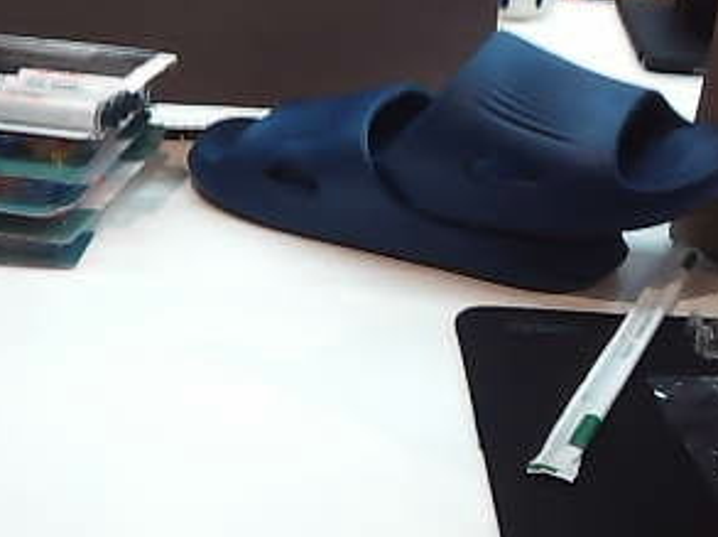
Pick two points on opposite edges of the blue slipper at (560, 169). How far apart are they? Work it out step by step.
Physical span ≈ 9.6 cm
Endpoints: (534, 234), (598, 75)
Apparent span = √((598 − 534)² + (234 − 75)²) = 171 px
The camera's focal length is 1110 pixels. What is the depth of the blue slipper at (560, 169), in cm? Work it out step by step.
Distance from the camera = focal length × physical span / apparent span = 1110 × 9.6 / 171 = 62.3 cm
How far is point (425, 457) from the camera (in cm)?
45.4
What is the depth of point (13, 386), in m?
0.493
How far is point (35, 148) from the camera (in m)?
0.628
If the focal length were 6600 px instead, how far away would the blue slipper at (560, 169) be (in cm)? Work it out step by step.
Distance from the camera = focal length × physical span / apparent span = 6600 × 9.6 / 171 = 370.5 cm
